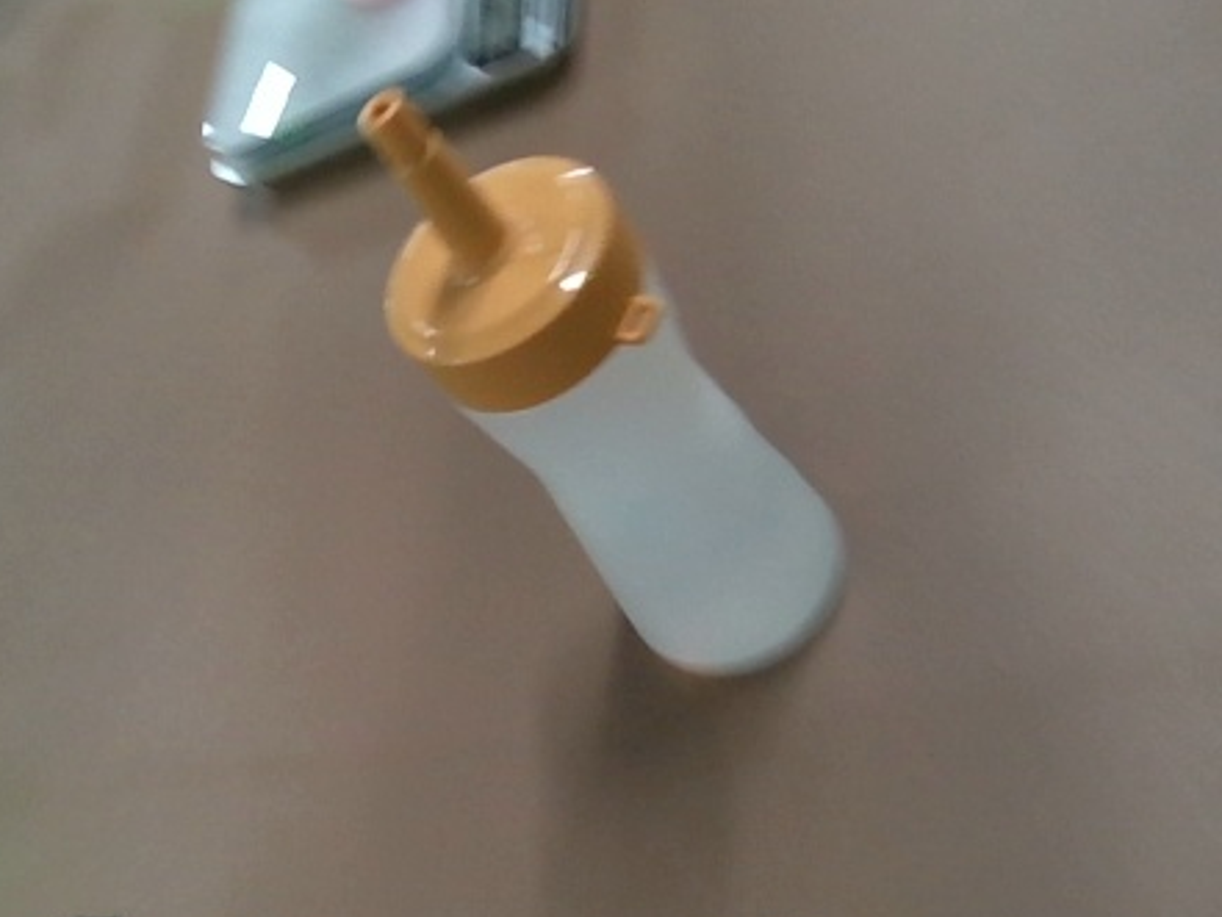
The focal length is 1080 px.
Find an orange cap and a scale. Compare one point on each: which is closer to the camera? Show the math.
Orange cap: at (516, 283), depth ~ 21.1 cm
Scale: at (491, 15), depth ~ 50.2 cm
Comparison: 21.1 < 50.2
Closer: orange cap
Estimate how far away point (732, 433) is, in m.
0.27
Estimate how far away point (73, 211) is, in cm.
66.4
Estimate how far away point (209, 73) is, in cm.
65.5
